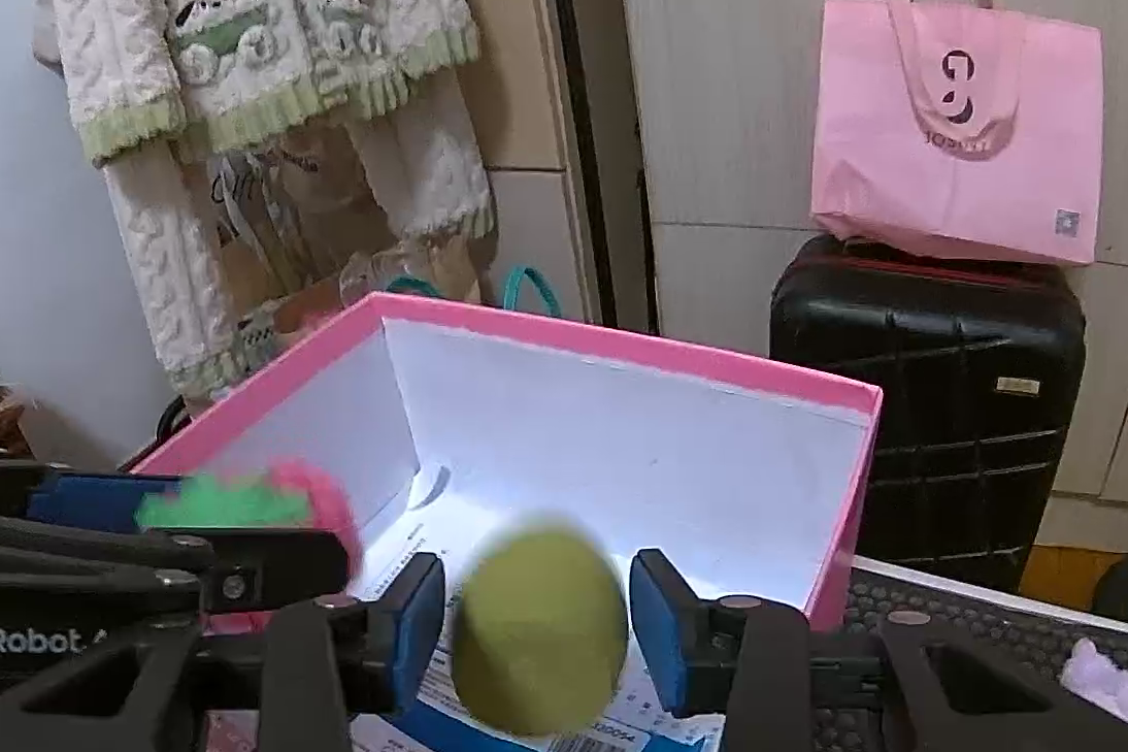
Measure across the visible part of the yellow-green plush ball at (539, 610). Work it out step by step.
Real size: about 4.0 cm
Edges: (539, 519), (539, 738)
Size in the image = 738 - 519 = 219 px
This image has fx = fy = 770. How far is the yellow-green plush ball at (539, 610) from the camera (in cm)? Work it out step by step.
Depth = focal length * real size / size in the image = 770 * 4.0 / 219 = 14.1 cm
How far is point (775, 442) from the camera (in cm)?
24.0
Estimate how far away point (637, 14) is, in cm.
85.9
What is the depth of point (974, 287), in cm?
70.4
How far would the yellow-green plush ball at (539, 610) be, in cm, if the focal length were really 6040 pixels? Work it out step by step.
Depth = focal length * real size / size in the image = 6040 * 4.0 / 219 = 110.3 cm
